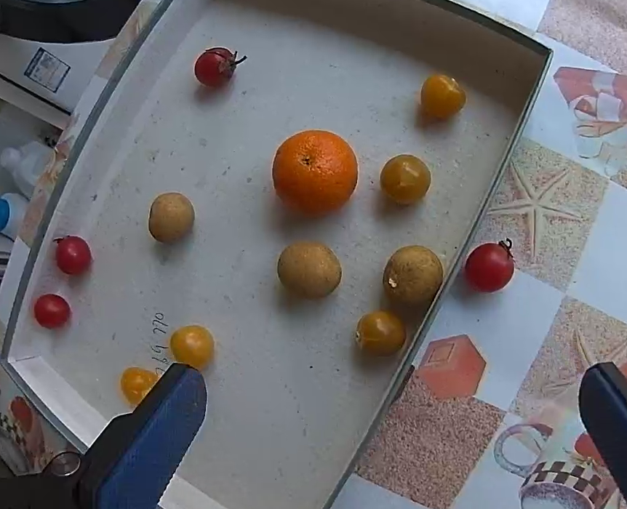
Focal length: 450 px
<question>how far the checkered tabletop located at (621, 217) from the spot at pixel (60, 217)
I need it in m. Answer in a sentence.</question>
<answer>The 3D distance between the checkered tabletop located at (621, 217) and the spot at pixel (60, 217) comes to 0.309 m.</answer>
<question>how far the spot at pixel (390, 457) from the orange located at (316, 171)
I need it in m. Answer in a sentence.</question>
<answer>The 3D distance between the spot at pixel (390, 457) and the orange located at (316, 171) comes to 0.141 m.</answer>
<question>how far the spot at pixel (83, 183) from the spot at pixel (121, 207)
I need it in m. Answer in a sentence.</question>
<answer>The 3D distance between the spot at pixel (83, 183) and the spot at pixel (121, 207) comes to 0.029 m.</answer>
<question>how far the spot at pixel (228, 85) from the spot at pixel (318, 372)
I need it in m. Answer in a sentence.</question>
<answer>The 3D distance between the spot at pixel (228, 85) and the spot at pixel (318, 372) comes to 0.163 m.</answer>
